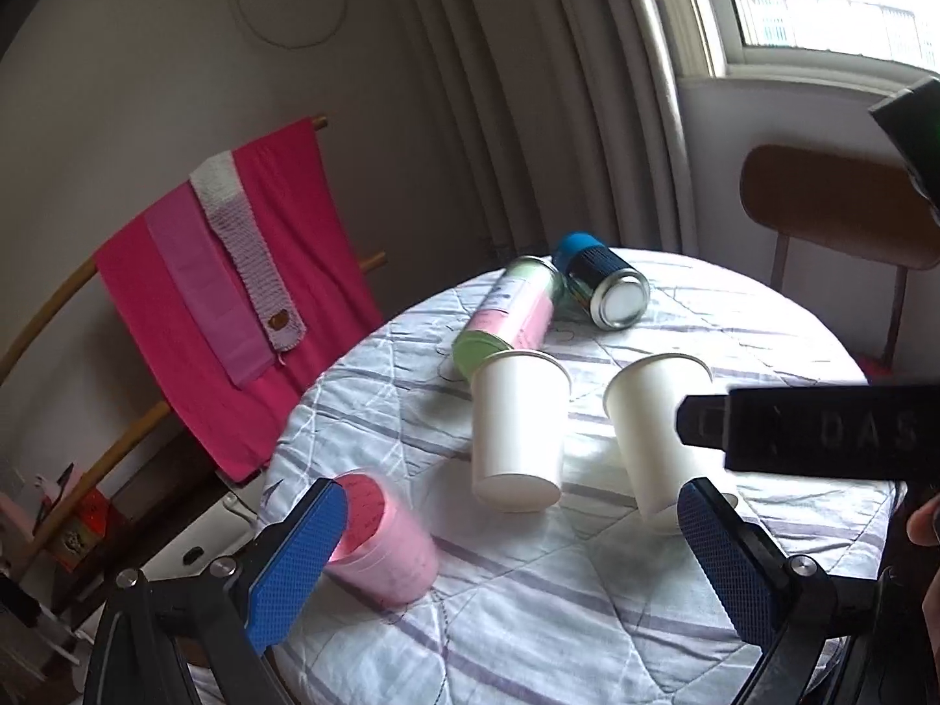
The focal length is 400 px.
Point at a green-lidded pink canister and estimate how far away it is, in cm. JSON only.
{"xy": [513, 315], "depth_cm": 33.2}
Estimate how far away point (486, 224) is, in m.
1.394
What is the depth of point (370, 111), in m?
1.150
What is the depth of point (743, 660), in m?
0.130
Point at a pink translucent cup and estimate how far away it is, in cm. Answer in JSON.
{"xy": [383, 555], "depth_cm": 18.3}
